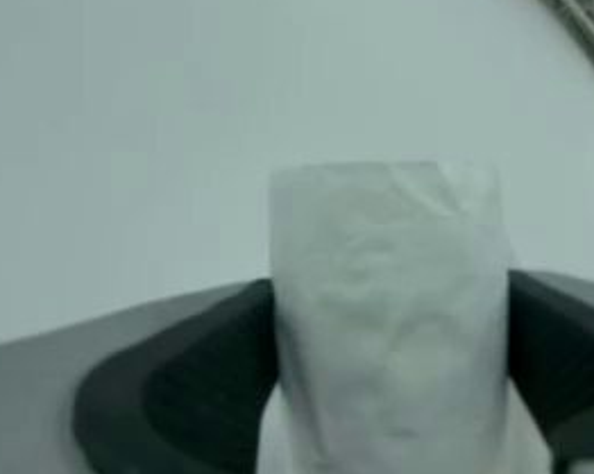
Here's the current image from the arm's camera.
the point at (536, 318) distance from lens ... 0.091 m
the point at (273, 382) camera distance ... 0.131 m
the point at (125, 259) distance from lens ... 0.171 m
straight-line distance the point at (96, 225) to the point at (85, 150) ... 0.038 m
